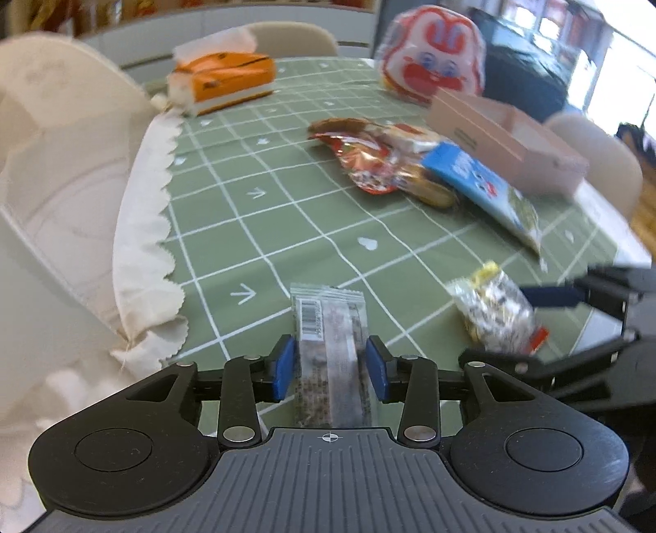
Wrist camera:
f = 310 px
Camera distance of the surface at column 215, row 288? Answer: It's 18.9cm away.
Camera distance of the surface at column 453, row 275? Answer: It's 22.0cm away.
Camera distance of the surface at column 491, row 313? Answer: It's 17.6cm away.
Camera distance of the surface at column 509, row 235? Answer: It's 26.3cm away.
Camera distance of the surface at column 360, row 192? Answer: It's 27.6cm away.
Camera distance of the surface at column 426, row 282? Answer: It's 21.2cm away.
